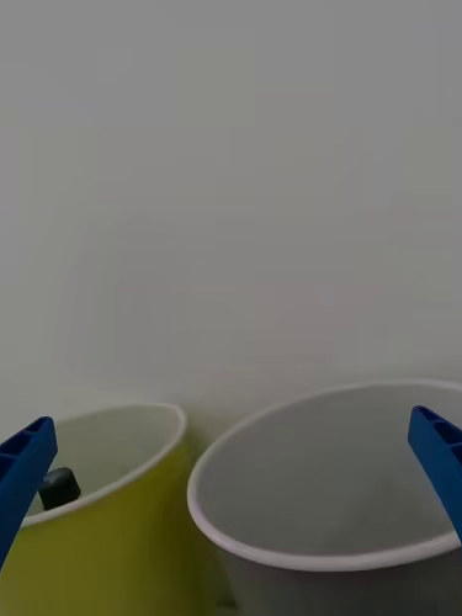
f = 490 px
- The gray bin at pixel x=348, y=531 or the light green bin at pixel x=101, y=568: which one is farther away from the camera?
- I'd go with the gray bin.
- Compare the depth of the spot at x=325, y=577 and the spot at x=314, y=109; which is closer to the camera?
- The spot at x=325, y=577 is nearer the lens.
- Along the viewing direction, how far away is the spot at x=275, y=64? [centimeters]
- Approximately 33.4 cm.
